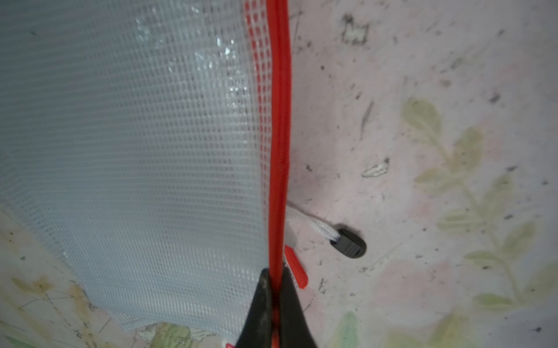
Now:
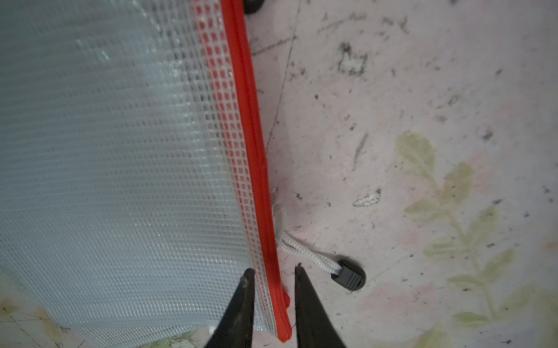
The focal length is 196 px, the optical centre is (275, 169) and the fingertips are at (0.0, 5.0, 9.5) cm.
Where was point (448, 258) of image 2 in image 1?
[463, 231]
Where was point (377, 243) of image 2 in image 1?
[388, 216]
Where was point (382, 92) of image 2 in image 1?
[385, 59]
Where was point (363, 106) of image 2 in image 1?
[368, 75]
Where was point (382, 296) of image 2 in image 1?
[397, 275]
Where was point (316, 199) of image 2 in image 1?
[325, 171]
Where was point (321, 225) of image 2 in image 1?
[332, 198]
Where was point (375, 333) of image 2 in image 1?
[391, 317]
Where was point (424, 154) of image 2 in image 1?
[430, 120]
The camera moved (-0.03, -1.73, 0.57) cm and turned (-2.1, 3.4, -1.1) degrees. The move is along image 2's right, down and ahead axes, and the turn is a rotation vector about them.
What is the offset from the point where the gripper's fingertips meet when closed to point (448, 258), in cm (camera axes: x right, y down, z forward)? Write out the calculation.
Match in image 1: (463, 231)
Lens distortion: small
Corrected for the turn = (463, 231) rotated by (2.1, -3.4, 1.1) degrees = (439, 223)
Disparity in y = 223 − 258 = -35 px
Pixels from centre = 223 − 169 = 54 px
Depth = (focal length × move down − pixels from centre × move ahead) ÷ disparity = (196 × (-1.73) − 54 × 0.57) ÷ (-35) = (-339.08 − 30.78) ÷ (-35) = -369.86 ÷ (-35) = 10.6 cm
Right of the camera ≈ 9.4 cm
Down from the camera ≈ 4.5 cm
From the fingertips = (right, down, depth) − fingertips = (9.4, 4.5, 10.6) − (0.0, 5.0, 9.5) = (9.4, -0.5, 1.1) cm
Between the fingers? no
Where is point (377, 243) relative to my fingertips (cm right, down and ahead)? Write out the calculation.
Match in image 1: (388, 216)
Lens distortion: small
Corrected for the turn = (388, 216) rotated by (2.1, -3.4, 1.1) degrees = (371, 209)
Disparity in y = 209 − 243 = -34 px
Pixels from centre = 209 − 169 = 40 px
Depth = (focal length × move down − pixels from centre × move ahead) ÷ disparity = (196 × (-1.73) − 40 × 0.57) ÷ (-34) = (-339.08 − 22.8) ÷ (-34) = -361.88 ÷ (-34) = 10.6 cm
Right of the camera ≈ 5.5 cm
Down from the camera ≈ 3.8 cm
From the fingertips = (right, down, depth) − fingertips = (5.5, 3.8, 10.6) − (0.0, 5.0, 9.5) = (5.5, -1.2, 1.1) cm
Between the fingers? no
